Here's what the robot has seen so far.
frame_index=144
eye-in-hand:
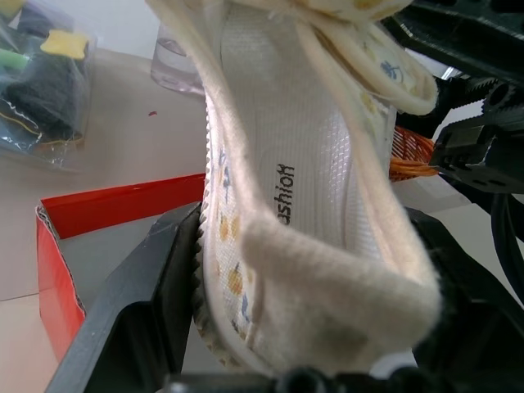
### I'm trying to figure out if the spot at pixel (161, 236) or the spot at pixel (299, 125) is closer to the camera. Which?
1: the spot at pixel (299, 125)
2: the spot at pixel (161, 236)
2

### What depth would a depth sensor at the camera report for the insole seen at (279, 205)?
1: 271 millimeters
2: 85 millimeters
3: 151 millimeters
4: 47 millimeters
2

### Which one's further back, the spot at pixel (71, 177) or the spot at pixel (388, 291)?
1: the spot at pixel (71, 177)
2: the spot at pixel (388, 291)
1

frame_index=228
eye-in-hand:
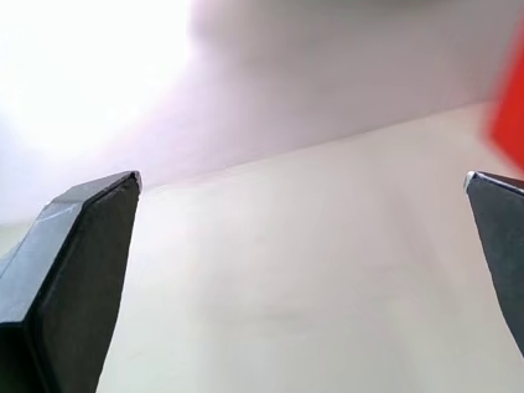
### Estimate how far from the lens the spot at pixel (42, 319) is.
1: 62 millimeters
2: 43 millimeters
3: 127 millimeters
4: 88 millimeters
1

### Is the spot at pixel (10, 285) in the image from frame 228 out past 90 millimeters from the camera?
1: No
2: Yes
1

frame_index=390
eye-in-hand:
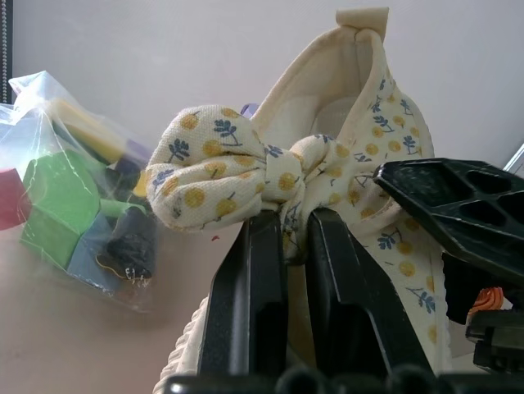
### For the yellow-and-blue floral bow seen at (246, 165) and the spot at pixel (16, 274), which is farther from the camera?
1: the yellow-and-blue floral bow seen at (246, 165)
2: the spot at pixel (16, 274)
2

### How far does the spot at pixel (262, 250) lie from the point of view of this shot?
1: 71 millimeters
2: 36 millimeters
1

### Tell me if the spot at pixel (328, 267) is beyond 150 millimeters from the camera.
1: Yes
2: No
2

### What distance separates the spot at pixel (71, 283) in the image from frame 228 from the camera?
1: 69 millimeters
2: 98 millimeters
1

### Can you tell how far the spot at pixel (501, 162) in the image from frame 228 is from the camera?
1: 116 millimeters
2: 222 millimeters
2

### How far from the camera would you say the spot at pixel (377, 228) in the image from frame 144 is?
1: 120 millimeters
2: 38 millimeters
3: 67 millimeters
3

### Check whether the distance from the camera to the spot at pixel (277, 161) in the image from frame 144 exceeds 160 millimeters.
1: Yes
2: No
2

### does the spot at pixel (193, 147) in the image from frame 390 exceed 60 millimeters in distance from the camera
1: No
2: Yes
2

